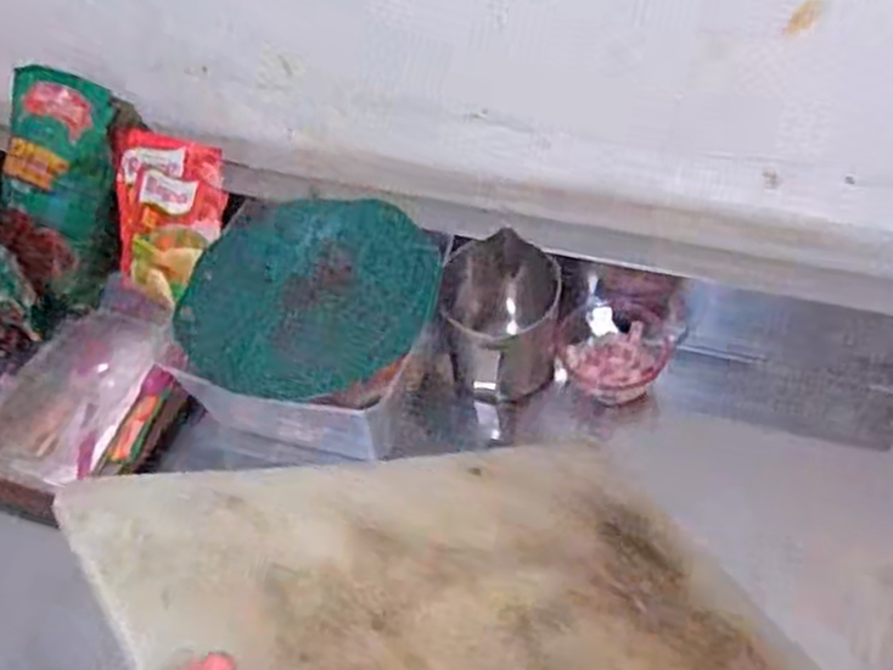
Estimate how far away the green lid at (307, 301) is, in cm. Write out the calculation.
Endpoints: (178, 299), (435, 299)
Actual size ≈ 21.4 cm
Size in the image = 435 − 178 = 257 px
Focal length ≈ 910 px
Depth = focal length × actual size ÷ size in the image = 910 × 21.4 ÷ 257 = 75.8 cm
